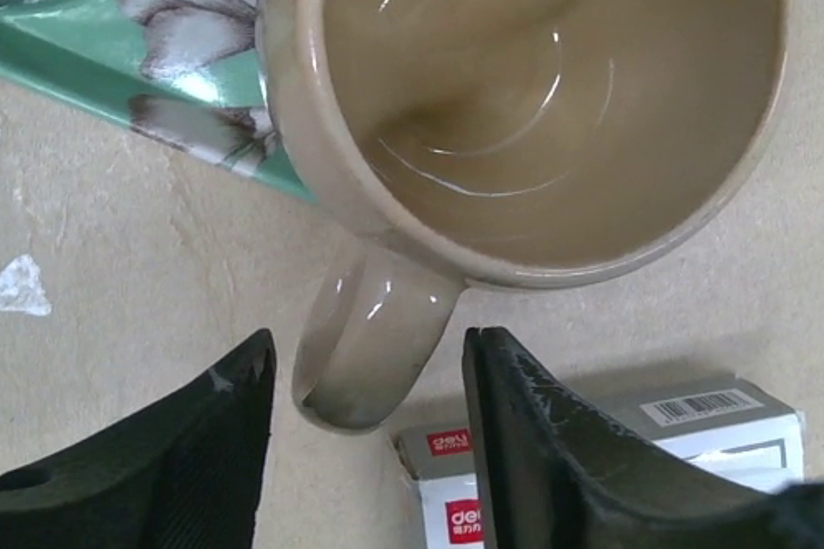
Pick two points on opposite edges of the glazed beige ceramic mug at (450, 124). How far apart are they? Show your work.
Actual span ~ 8.3 cm
Endpoints: (277, 124), (766, 124)
Apparent span = 766 - 277 = 489 px
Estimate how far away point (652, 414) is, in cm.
20.6
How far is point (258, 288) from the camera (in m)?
0.20
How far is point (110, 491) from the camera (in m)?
0.07
